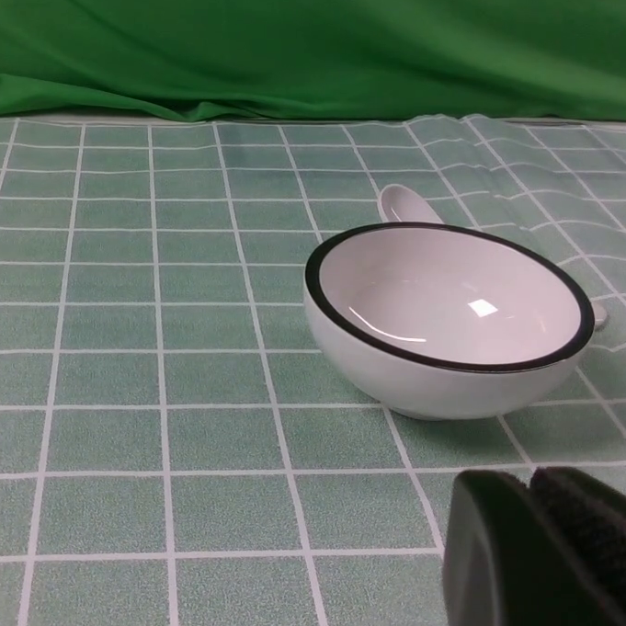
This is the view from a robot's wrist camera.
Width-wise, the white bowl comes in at 4 in.
